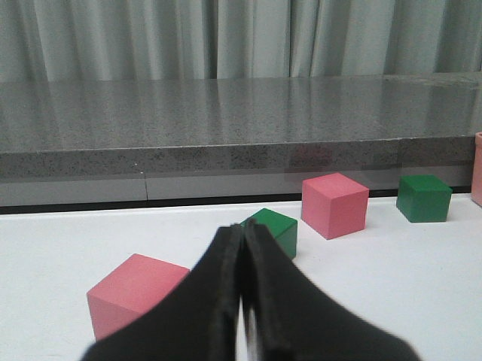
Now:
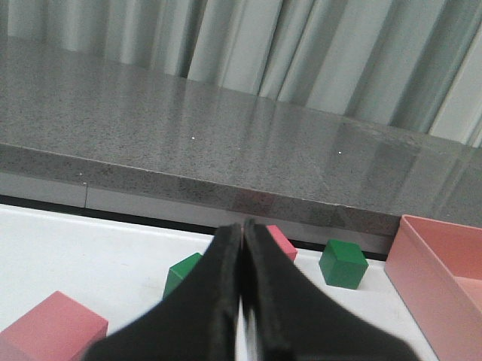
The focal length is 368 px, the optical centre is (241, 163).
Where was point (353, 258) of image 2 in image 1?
[434, 186]
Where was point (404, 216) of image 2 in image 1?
[478, 134]
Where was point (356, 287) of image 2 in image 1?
[445, 219]
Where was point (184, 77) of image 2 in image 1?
[214, 78]
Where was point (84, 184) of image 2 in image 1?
[142, 174]
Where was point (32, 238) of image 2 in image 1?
[104, 232]
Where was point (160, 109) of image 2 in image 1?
[197, 103]
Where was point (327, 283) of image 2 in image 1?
[410, 221]
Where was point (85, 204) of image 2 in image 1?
[147, 197]
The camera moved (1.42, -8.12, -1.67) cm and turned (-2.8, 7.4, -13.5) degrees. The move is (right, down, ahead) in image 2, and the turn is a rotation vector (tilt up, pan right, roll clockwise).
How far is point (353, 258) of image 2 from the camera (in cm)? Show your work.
Same point in image 1: (434, 186)
Lens distortion: small
Corrected for the turn = (434, 186) rotated by (2.8, -7.4, 13.5) degrees = (369, 204)
Shift in y = 204 - 258 = -54 px
Pixels from centre = 204 - 163 = 41 px
Depth = (focal length * move down - pixels from centre * move ahead) / shift = (368 * (-8.12) - 41 * (-1.67)) / (-54) = (-2988.16 - (-68.47)) / (-54) = -2919.69 / (-54) = 54.1 cm
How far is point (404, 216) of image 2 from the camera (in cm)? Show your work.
Same point in image 1: (478, 134)
Lens distortion: small
Corrected for the turn = (478, 134) rotated by (2.8, -7.4, 13.5) degrees = (418, 166)
Shift in y = 166 - 216 = -50 px
Pixels from centre = 166 - 163 = 3 px
Depth = (focal length * move down - pixels from centre * move ahead) / shift = (368 * (-8.12) - 3 * (-1.67)) / (-50) = (-2988.16 - (-5.01)) / (-50) = -2983.15 / (-50) = 59.7 cm
